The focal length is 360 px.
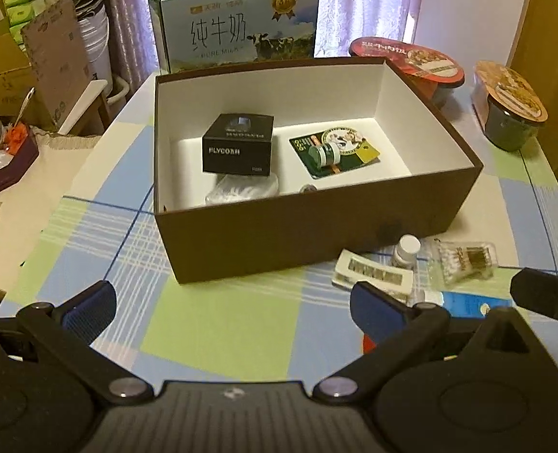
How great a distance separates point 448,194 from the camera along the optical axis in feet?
1.184

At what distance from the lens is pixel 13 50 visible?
0.758 m

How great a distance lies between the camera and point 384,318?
0.112 metres

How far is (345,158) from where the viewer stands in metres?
0.499

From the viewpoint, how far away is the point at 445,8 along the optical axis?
3.084ft

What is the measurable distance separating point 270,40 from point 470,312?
0.498 m

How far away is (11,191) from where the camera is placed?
785mm

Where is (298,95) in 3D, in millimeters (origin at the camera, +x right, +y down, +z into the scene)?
(31, -189, 498)

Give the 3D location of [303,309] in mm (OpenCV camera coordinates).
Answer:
(26, 86, 365)

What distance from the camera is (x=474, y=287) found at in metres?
0.384

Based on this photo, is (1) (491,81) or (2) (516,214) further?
(1) (491,81)

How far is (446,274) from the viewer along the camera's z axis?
15.25 inches

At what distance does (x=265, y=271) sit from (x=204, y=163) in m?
0.140

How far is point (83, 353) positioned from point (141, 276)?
32.7 centimetres

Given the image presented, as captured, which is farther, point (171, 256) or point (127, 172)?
point (127, 172)

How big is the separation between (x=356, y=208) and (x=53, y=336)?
11.69 inches

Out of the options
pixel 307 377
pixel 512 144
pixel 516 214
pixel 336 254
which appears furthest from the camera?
pixel 512 144

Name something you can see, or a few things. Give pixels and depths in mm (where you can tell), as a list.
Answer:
- green card pack [334,146]: 503 mm
- desk [221,324]: 349 mm
- black carton [238,144]: 389 mm
- brown box [317,228]: 346 mm
- clear plastic bag [243,190]
